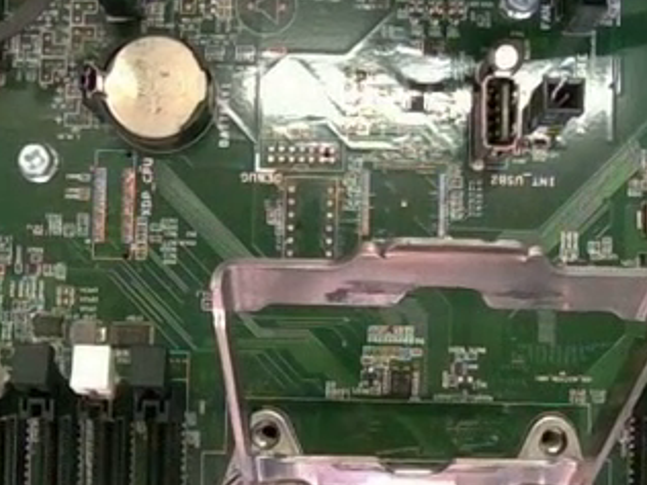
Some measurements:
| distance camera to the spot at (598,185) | 16.3cm |
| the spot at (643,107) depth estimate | 16.4cm |
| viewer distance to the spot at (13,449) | 15.3cm |
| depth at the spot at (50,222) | 16.3cm |
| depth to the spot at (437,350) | 15.9cm |
